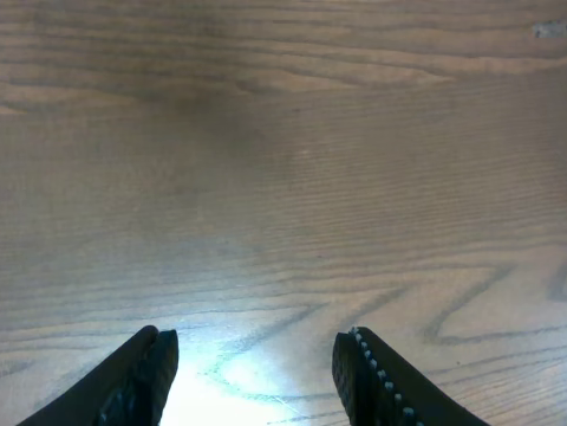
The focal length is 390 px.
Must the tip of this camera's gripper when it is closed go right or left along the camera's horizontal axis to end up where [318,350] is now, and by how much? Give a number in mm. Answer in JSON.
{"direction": "right", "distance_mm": 35}

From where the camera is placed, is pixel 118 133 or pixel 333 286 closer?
pixel 118 133

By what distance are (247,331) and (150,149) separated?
0.530ft

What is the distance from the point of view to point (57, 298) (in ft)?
0.874

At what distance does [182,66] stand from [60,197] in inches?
5.43

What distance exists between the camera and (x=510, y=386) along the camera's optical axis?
1.187 feet

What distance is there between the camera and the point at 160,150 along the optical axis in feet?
0.962

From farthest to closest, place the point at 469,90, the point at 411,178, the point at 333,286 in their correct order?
the point at 469,90, the point at 411,178, the point at 333,286

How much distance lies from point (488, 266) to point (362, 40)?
9.27 inches

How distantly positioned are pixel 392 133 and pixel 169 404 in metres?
0.290

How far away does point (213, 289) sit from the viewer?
29.7 centimetres

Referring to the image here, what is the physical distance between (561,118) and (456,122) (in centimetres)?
12.1

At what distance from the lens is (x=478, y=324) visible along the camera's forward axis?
35.8 centimetres

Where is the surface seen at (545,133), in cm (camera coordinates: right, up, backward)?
(25.6, 7.8, -39.3)

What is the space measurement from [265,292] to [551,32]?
38.8 cm

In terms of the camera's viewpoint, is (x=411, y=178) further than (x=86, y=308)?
Yes

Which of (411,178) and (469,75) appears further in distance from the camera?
(469,75)

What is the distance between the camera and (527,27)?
0.397 m

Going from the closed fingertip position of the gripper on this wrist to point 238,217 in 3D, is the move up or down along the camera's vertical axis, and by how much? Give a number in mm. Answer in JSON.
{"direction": "up", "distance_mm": 31}

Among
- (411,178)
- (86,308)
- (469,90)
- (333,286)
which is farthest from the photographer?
(469,90)

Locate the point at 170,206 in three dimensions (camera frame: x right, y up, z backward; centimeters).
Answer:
(-8.8, 0.5, -29.3)

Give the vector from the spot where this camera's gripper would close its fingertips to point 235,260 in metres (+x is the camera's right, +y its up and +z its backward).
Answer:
(-0.031, -0.004, -0.208)

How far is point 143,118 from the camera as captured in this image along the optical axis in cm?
29.2

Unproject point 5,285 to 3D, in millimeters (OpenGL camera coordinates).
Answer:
(-198, -52, -258)

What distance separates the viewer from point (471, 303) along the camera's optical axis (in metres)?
0.357

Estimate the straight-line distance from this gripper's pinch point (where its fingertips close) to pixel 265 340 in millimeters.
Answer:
221

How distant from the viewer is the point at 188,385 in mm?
287
